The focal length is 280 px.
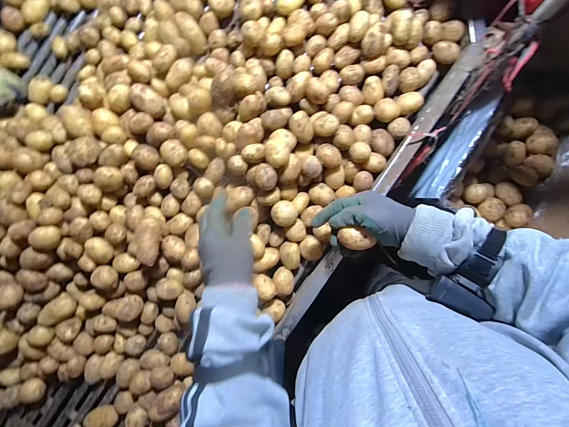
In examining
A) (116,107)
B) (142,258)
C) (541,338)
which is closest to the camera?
(541,338)

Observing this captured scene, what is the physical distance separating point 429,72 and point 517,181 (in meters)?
0.335

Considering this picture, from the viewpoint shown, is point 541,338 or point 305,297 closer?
point 541,338

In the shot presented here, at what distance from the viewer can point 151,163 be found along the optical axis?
1.802 feet

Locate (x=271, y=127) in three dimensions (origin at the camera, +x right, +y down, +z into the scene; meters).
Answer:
(-0.024, -0.166, 0.545)

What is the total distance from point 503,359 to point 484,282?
0.142 m

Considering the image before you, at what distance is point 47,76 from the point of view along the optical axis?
64.5 centimetres

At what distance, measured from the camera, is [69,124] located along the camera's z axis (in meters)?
0.524

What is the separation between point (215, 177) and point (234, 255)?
0.767ft

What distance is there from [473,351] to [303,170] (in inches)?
14.68

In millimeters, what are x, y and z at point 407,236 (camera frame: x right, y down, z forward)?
(167, 31, 383)

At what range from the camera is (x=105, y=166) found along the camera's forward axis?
54.3cm

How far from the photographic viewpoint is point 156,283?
58.3 cm

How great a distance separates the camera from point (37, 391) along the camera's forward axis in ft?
1.958

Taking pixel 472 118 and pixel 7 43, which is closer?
pixel 472 118

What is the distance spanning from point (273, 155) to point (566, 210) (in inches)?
22.34

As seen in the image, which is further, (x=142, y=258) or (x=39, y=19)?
(x=39, y=19)

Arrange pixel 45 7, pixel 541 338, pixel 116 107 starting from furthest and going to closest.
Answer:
pixel 45 7
pixel 116 107
pixel 541 338

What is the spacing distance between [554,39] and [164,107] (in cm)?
87.9

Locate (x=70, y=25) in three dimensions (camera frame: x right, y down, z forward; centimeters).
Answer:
(-50.2, -44.0, 66.2)

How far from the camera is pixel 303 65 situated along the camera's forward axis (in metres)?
0.584

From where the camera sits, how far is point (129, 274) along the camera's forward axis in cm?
56.0

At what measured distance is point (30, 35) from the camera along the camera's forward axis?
0.670 metres
